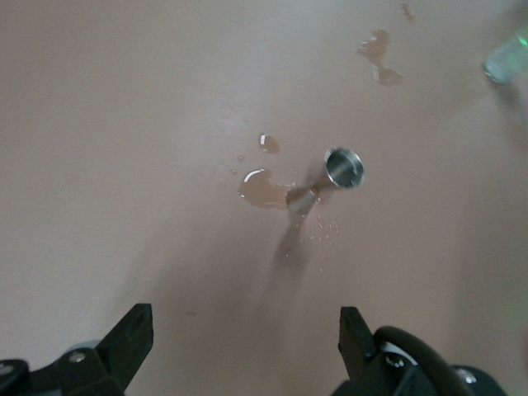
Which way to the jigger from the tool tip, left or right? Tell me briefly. From what I can see, right.
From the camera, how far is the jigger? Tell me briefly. It's about 34.6 cm away.
